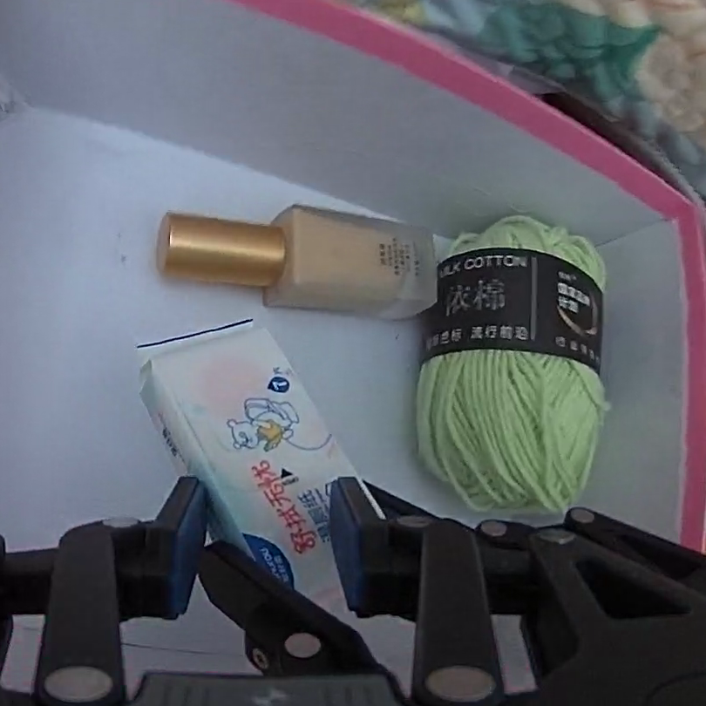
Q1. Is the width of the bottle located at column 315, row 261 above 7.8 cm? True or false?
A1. False

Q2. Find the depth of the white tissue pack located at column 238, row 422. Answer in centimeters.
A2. It's roughly 16.6 cm from the lens.

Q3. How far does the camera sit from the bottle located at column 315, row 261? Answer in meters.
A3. 0.243 m.

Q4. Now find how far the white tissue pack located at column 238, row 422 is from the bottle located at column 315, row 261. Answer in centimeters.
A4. 9.6 cm

